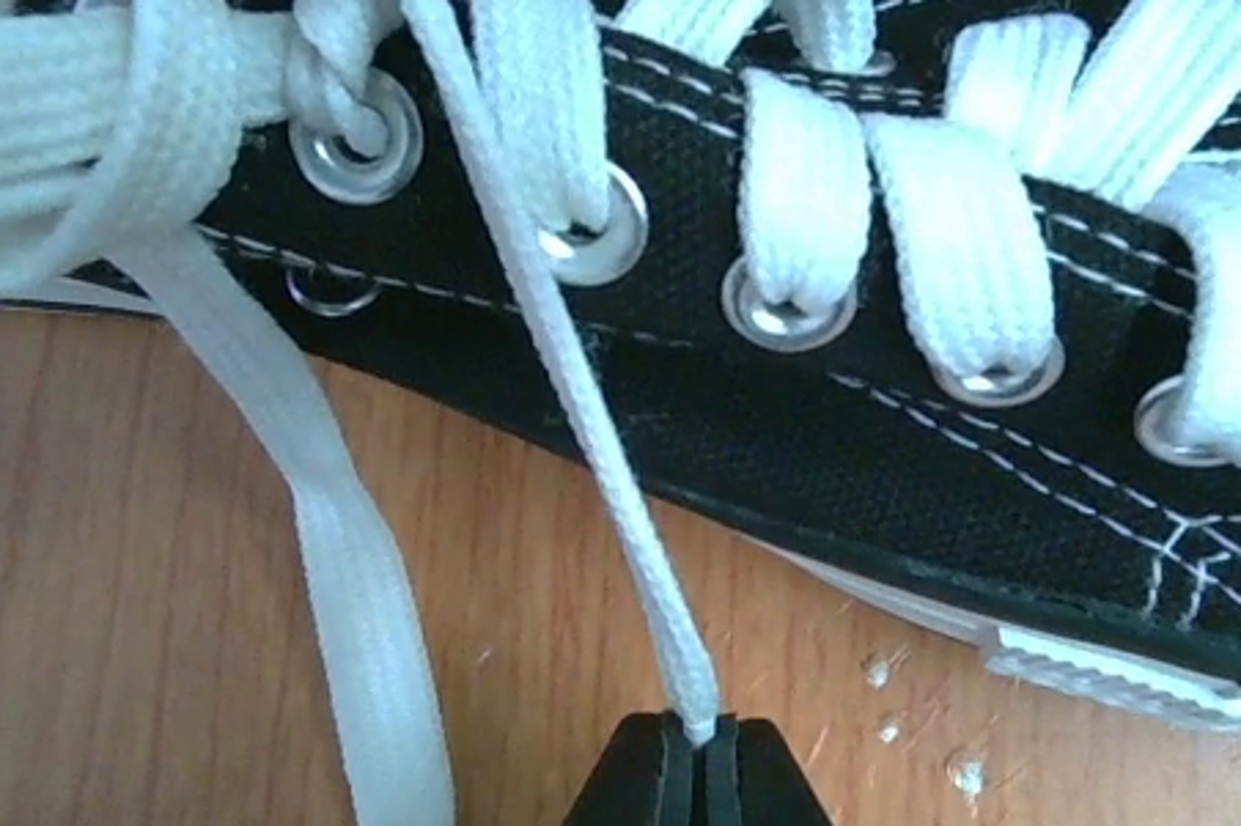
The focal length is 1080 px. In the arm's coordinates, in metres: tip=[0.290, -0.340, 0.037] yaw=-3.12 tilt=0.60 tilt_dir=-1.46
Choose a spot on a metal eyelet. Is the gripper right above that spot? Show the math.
Metal eyelet: at (588, 259)
Where the gripper would land: (700, 782)
Gap right in the picture ≈ -0.007 m
Gap up in the picture ≈ 0.040 m
Picture right, in the arm's axes = (cos(yaw), sin(yaw)) = (cos(-3.12), sin(-3.12)) = (-1.000, -0.022)
Picture up, in the arm's axes = (-sin(yaw), cos(yaw)) = (0.022, -1.000)
Move = gap right * picture right + gap up * picture up = -0.007 * (-1.000, -0.022) + 0.040 * (0.022, -1.000) = (0.008, -0.040) m
Target = tip + move = (0.290, -0.340) + (0.008, -0.040) = (0.298, -0.380) m
Length of the move = sqrt(0.008^2 + (-0.040)^2) = 0.041 m
Lined up (within 0.02 m)? 0.041 >= 0.02, so no
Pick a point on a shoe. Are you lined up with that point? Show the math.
Shoe: at (1036, 196)
Where the gripper would land: (700, 782)
Gap right in the picture ≈ 0.025 m
Gap up in the picture ≈ 0.043 m
Picture right, in the arm's axes = (cos(yaw), sin(yaw)) = (cos(-3.12), sin(-3.12)) = (-1.000, -0.022)
Picture up, in the arm's axes = (-sin(yaw), cos(yaw)) = (0.022, -1.000)
Move = gap right * picture right + gap up * picture up = 0.025 * (-1.000, -0.022) + 0.043 * (0.022, -1.000) = (-0.024, -0.044) m
Target = tip + move = (0.290, -0.340) + (-0.024, -0.044) = (0.266, -0.384) m
Length of the move = sqrt((-0.024)^2 + (-0.044)^2) = 0.050 m
Lined up (within 0.02 m)? 0.050 >= 0.02, so no
